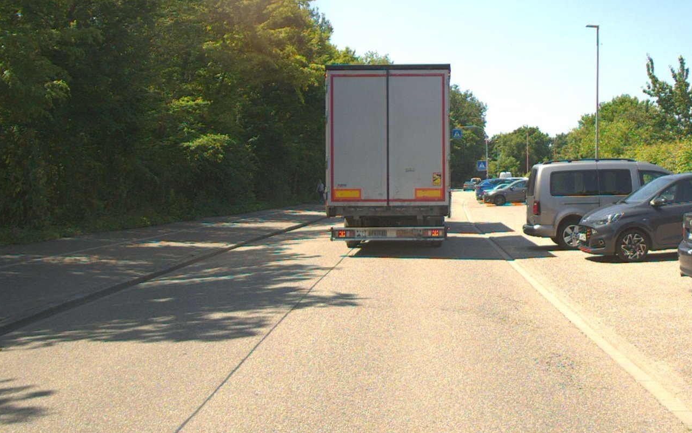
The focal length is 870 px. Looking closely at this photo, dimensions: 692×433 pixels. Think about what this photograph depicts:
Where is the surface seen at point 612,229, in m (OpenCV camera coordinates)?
(4.79, 0.23, 15.40)

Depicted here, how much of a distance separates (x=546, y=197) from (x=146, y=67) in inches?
612

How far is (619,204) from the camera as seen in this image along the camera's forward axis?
15564 mm

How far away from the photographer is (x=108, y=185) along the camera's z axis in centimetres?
2923

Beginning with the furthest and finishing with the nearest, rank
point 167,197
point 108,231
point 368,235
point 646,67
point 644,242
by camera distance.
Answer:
point 646,67 > point 167,197 > point 108,231 > point 368,235 > point 644,242

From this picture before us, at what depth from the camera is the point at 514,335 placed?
8657 mm

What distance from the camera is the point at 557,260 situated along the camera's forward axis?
16.0 meters

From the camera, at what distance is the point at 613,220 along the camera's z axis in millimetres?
15297

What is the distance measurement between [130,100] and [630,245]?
60.7 feet

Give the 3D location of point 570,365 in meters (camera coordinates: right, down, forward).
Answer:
(1.91, 1.21, 7.36)

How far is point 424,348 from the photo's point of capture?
8.00m

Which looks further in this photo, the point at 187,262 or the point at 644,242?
the point at 187,262

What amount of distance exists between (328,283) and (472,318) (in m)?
3.58

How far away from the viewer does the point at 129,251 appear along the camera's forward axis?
62.9 ft

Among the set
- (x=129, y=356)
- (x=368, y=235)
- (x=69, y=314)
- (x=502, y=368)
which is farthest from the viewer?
(x=368, y=235)

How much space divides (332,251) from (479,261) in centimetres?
392

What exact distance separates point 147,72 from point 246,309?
682 inches

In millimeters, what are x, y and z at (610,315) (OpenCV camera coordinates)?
(2956, 1066, 9621)

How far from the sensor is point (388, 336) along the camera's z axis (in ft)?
28.2

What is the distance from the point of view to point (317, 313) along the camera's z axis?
1018cm

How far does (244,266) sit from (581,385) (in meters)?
10.7

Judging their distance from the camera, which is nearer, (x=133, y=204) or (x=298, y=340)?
(x=298, y=340)

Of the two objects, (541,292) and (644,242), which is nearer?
(541,292)
